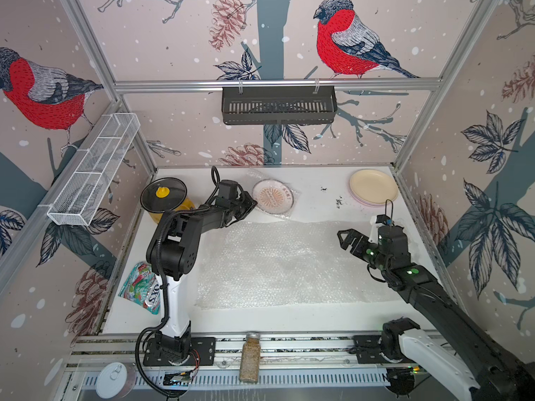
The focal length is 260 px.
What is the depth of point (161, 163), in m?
1.261
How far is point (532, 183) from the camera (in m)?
0.610
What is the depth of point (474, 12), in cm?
78.0
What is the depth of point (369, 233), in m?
0.749
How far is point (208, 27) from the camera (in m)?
0.834
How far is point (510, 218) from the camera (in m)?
0.674
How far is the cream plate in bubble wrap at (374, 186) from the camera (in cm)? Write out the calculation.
Physical size ≈ 20.6 cm
Edge pixels: (350, 186), (397, 186)
Apparent size = 397 − 350 = 47 px
Depth = focal length × physical size / apparent size = 260 × 20.6 / 47 = 114.0 cm
